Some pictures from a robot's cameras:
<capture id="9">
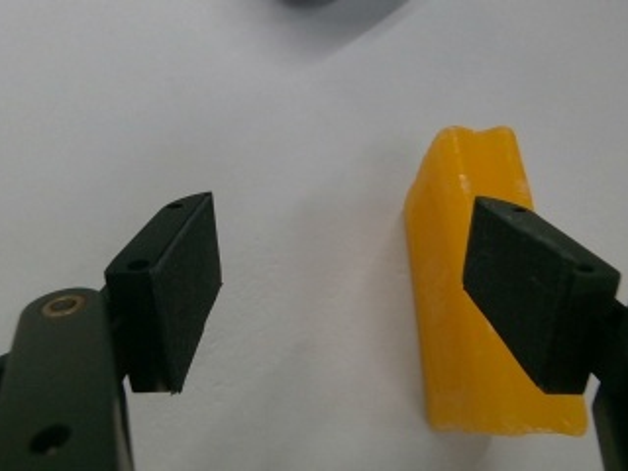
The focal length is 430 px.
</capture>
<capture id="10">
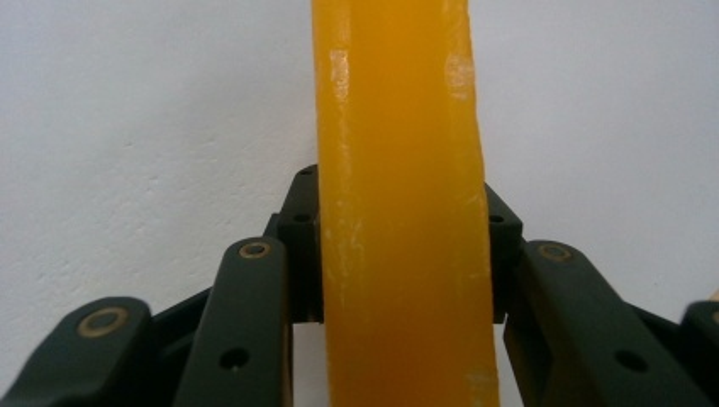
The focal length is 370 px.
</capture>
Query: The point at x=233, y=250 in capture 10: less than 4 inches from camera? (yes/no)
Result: yes
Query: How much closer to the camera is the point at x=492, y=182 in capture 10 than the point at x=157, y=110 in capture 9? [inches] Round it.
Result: 4 inches
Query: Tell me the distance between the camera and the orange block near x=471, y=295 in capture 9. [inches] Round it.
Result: around 4 inches
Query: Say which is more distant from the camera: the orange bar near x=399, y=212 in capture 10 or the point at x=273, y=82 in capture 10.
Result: the point at x=273, y=82 in capture 10
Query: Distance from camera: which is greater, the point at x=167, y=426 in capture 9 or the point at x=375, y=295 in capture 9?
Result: the point at x=375, y=295 in capture 9
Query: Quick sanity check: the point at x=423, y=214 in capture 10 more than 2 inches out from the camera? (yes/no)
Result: yes
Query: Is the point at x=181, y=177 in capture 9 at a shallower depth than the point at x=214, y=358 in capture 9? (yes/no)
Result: no
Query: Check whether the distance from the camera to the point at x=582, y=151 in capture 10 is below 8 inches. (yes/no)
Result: yes
